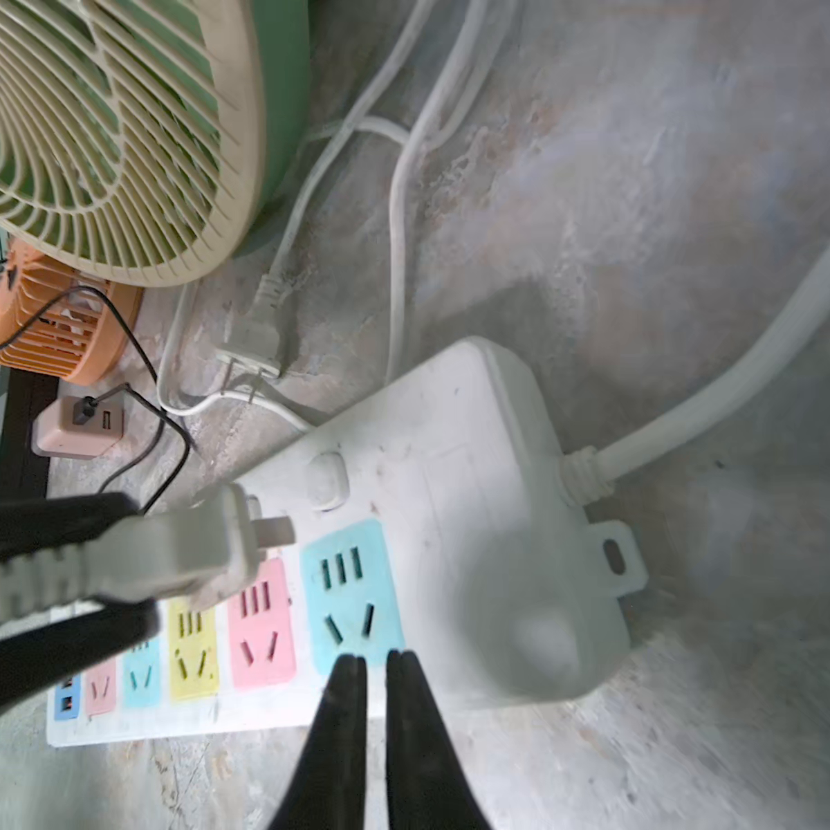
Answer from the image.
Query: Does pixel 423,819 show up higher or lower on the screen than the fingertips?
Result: lower
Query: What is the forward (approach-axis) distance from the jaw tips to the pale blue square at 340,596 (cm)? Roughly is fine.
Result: 4
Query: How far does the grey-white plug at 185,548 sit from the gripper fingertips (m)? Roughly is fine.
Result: 0.04
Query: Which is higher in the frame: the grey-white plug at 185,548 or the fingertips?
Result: the grey-white plug at 185,548
